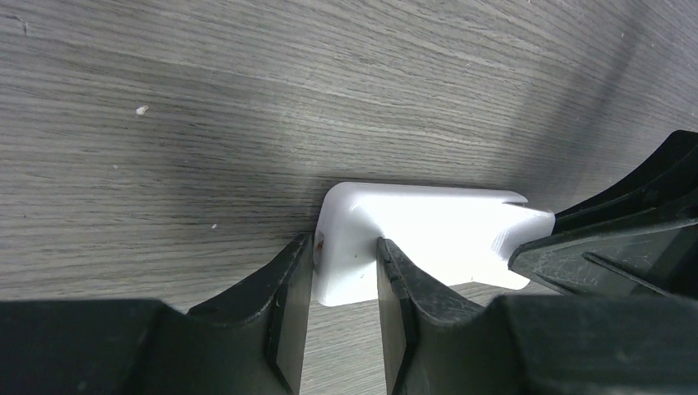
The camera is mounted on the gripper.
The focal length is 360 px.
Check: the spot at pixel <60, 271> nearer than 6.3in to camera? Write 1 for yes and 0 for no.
1
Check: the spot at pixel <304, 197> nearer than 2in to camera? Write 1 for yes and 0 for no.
0
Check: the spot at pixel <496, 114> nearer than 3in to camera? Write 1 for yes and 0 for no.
0
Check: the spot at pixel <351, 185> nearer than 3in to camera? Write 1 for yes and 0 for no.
0
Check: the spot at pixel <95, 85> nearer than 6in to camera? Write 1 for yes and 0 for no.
1
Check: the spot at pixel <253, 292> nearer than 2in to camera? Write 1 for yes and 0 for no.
0
